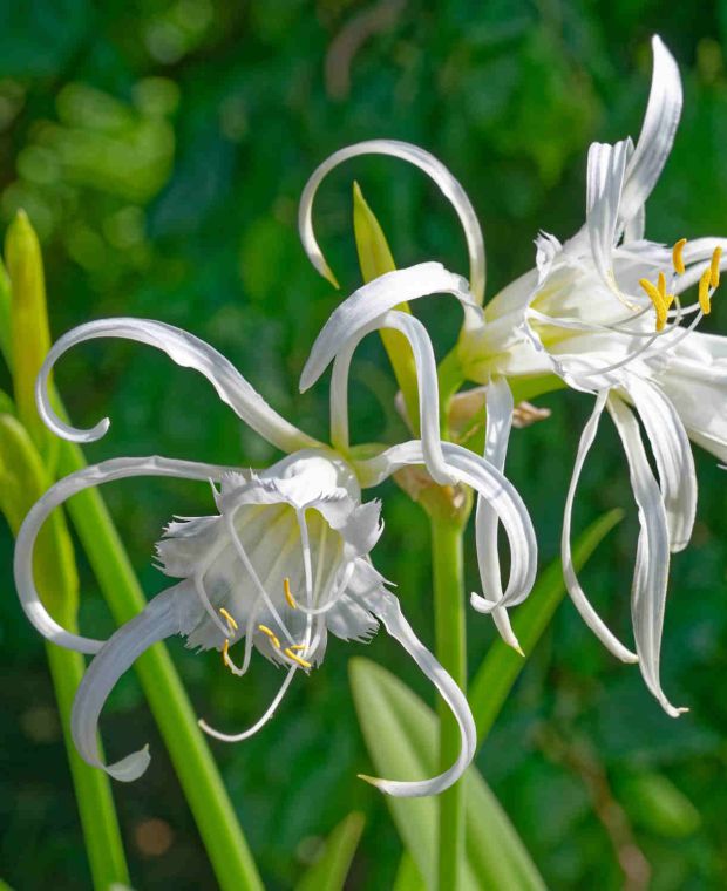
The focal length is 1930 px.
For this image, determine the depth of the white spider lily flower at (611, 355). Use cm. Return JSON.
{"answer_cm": 45.8}
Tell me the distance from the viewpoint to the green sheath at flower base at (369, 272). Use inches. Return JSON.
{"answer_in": 18.0}
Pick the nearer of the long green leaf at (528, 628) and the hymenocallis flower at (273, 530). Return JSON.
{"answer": "hymenocallis flower"}
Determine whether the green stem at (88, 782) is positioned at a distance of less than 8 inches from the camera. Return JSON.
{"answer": false}
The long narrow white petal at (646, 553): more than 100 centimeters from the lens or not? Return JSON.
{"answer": false}
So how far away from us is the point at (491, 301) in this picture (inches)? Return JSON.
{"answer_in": 18.4}
